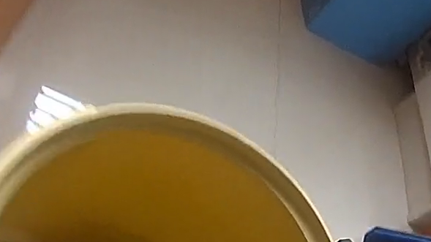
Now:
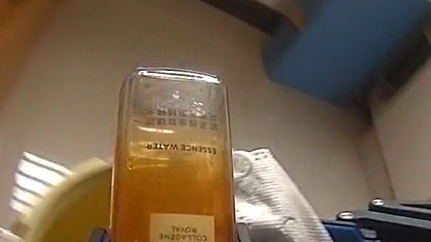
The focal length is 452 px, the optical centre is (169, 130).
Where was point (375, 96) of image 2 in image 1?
[417, 59]
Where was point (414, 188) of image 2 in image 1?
out of view
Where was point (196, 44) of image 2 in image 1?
out of view
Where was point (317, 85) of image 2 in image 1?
[358, 41]
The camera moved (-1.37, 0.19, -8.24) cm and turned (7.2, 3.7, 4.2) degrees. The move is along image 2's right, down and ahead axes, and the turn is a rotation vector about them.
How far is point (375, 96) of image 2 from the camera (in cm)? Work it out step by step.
Same point in image 1: (417, 59)
Lens distortion: too large to triangulate
Depth by eye ≈ 113.9 cm
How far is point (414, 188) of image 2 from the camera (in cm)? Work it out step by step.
Same point in image 1: out of view, so can't triangulate
Depth by eye ≈ 85.9 cm
